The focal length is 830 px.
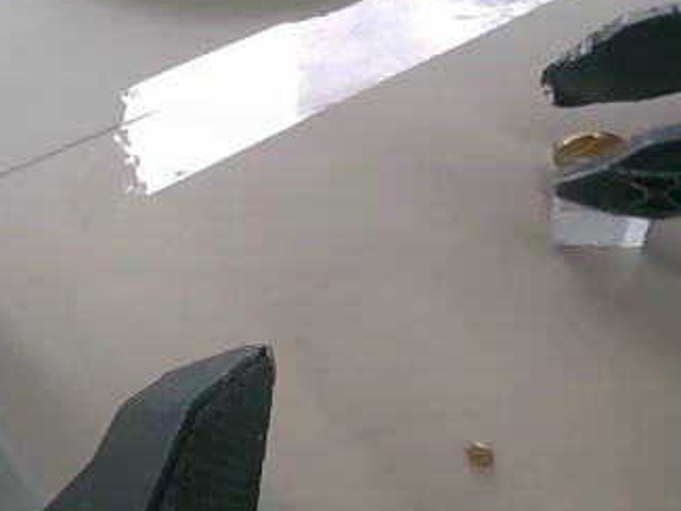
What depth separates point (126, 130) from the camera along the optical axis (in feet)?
1.031

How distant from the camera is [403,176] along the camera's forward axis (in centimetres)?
28.9

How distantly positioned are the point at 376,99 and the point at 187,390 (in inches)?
9.98

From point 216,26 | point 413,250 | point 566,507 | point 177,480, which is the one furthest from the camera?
point 216,26

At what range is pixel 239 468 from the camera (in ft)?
0.281

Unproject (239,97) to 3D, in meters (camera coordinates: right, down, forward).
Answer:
(-0.037, -0.060, 0.327)

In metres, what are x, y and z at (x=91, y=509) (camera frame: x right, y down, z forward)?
(-0.019, 0.020, 0.065)

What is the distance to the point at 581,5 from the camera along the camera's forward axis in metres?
0.365

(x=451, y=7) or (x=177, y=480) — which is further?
(x=451, y=7)

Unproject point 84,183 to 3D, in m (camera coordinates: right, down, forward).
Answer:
(-0.086, -0.024, 0.294)

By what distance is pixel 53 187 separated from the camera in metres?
0.292

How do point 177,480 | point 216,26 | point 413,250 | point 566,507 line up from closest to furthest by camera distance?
point 177,480 < point 566,507 < point 413,250 < point 216,26

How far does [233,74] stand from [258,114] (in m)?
0.029

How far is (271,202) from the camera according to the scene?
0.282m

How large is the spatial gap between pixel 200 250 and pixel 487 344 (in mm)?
96

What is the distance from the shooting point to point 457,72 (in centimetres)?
33.5

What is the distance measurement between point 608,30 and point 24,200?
7.83 inches

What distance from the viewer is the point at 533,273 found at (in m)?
0.253

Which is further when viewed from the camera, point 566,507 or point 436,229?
point 436,229

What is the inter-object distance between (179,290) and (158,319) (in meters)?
0.012

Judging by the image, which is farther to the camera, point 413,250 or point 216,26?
point 216,26

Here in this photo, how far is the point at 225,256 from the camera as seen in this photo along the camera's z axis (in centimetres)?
26.4

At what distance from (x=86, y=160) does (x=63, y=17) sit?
0.324 ft
